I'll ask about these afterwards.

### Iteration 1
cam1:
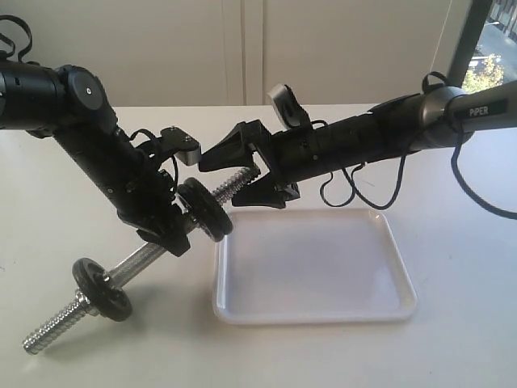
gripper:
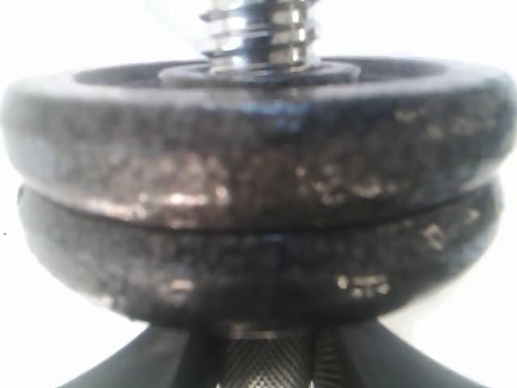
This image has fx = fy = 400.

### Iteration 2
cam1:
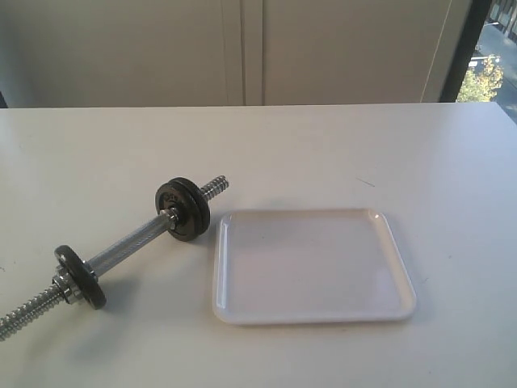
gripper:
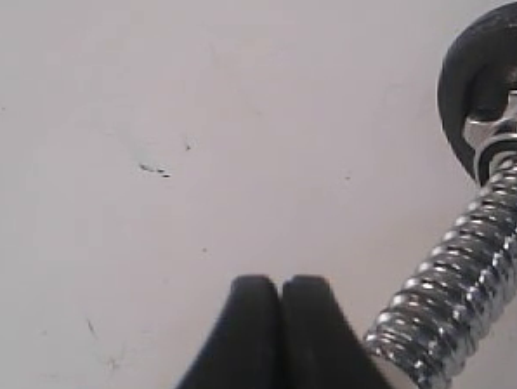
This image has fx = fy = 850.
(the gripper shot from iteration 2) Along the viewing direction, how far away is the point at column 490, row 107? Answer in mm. Roughly 259 millimeters.
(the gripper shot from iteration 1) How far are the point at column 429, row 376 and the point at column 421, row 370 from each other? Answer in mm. Approximately 2 millimeters.
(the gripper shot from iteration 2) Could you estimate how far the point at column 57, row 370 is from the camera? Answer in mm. Somewhere near 267 millimeters.
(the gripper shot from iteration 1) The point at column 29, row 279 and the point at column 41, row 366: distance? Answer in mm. My estimate is 36 millimeters.
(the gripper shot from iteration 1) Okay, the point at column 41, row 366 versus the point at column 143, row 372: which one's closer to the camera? The point at column 143, row 372 sits closer.
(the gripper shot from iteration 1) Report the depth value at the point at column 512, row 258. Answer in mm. Somewhere near 209 millimeters.
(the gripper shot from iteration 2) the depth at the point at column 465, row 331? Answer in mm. The point at column 465, row 331 sits about 212 millimeters away.
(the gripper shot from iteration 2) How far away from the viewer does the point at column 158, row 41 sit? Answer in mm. Its depth is about 375 millimeters.
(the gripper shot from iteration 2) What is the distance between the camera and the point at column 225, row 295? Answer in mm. Estimated at 277 millimeters.
